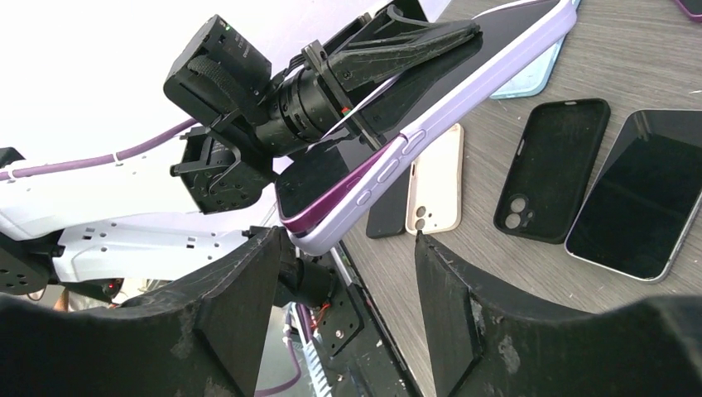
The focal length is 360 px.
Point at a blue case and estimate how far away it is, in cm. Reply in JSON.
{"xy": [525, 86], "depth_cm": 42.0}
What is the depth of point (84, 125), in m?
0.582
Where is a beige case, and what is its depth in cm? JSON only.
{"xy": [437, 165], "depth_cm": 47.5}
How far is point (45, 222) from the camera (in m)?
0.331
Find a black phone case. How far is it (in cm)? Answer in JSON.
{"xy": [566, 124], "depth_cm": 36.4}
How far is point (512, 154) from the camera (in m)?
0.403
